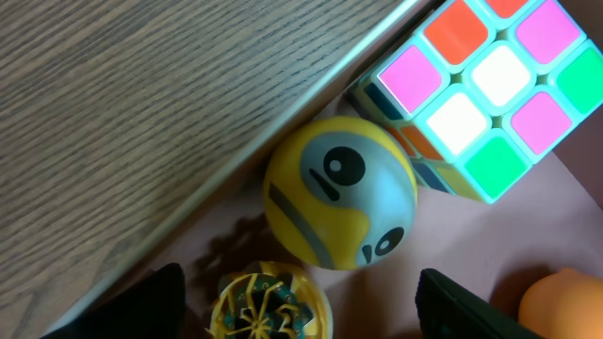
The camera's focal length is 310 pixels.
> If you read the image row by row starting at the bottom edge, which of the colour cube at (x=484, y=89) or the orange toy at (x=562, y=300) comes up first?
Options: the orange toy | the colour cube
the orange toy
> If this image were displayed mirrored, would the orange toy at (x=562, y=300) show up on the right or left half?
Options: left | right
left
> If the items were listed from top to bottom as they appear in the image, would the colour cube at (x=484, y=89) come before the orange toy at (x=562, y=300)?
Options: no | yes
yes
